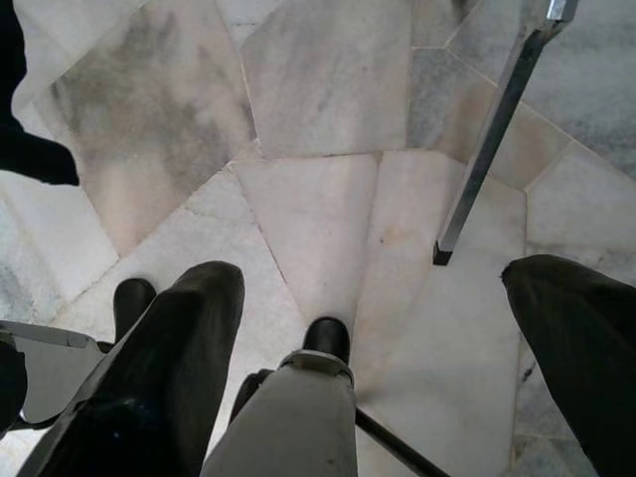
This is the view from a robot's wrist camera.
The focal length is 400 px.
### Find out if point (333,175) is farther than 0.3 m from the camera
yes

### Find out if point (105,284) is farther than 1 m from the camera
no

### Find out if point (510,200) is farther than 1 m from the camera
no

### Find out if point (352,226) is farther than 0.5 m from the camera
yes

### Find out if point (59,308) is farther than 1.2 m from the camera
no

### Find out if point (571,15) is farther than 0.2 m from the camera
yes

